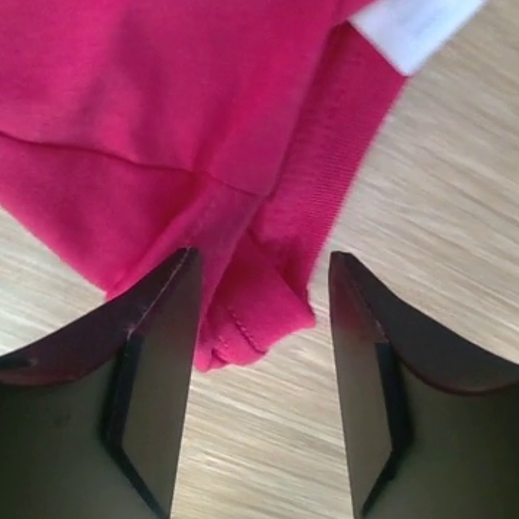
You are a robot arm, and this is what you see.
In a list sorted by increasing x-coordinate, would an object exactly at the image centre come after or before the small white tag seen at (407, 25)? Answer: Before.
Sliding the camera sideways to get the small white tag seen at (407, 25) out of the shot quickest, which way should it move, right or left? Answer: Left.
Suppose the photo fades out column by column, beginning on the left. Is the pink cloth seen at (102, 25) gone before the middle of the picture? Answer: Yes.
